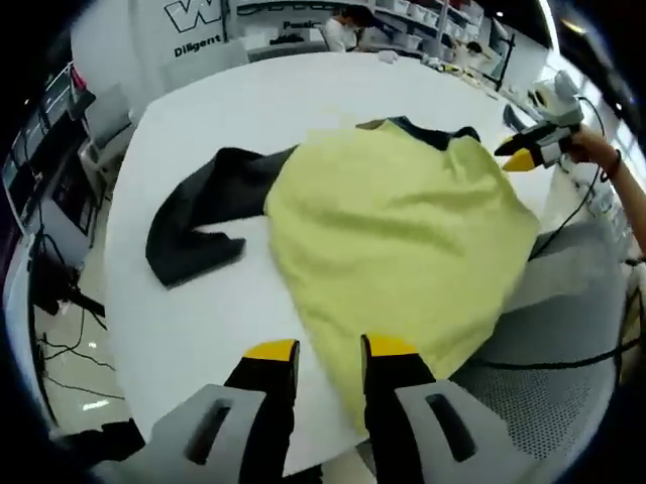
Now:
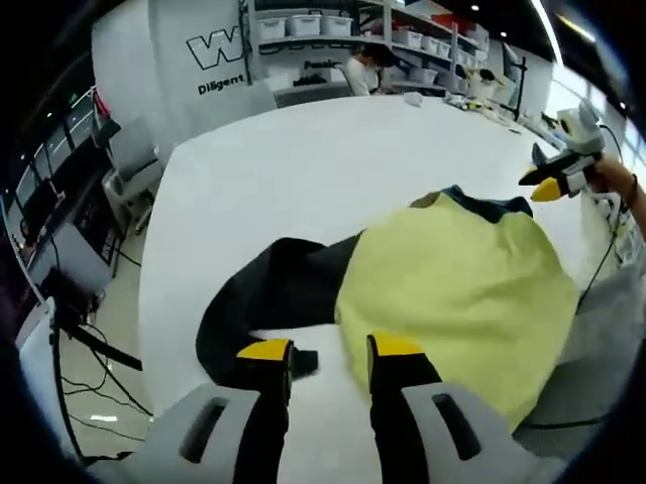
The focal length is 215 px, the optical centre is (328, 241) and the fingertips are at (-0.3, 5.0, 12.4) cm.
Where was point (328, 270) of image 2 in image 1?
[263, 174]
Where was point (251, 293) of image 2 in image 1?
[195, 195]
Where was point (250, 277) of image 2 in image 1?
[196, 182]
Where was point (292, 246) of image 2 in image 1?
[234, 155]
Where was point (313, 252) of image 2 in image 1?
[252, 160]
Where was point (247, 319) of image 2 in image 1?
[191, 217]
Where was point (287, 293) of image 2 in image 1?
[225, 194]
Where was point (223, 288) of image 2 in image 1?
[172, 194]
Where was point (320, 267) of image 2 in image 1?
[256, 172]
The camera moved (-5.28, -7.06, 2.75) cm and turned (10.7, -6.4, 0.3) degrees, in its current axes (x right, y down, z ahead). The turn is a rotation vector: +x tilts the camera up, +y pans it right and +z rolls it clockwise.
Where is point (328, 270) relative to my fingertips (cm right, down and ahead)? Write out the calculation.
Match in image 1: (263, 174)
Lens distortion: too large to triangulate
Estimated depth ~ 24.6 cm
Right of the camera = (x - centre x) * depth / focal length = (328 - 328) * 24.6 / 215 = 0.0 cm
Down from the camera = (y - centre y) * depth / focal length = (270 - 241) * 24.6 / 215 = 3.3 cm
From the fingertips = (right, down, depth) - fingertips = (0.0, 3.3, 24.6) - (-0.3, 5.0, 12.4) = (0.3, -1.7, 12.2) cm
Between the fingers? no
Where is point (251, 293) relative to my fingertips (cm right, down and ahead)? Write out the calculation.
Match in image 1: (195, 195)
Lens distortion: too large to triangulate
Estimated depth ~ 21.2 cm
Right of the camera ~ -8.1 cm
Down from the camera ~ 5.6 cm
From the fingertips = (right, down, depth) - fingertips = (-8.1, 5.6, 21.2) - (-0.3, 5.0, 12.4) = (-7.8, 0.6, 8.8) cm
Between the fingers? no
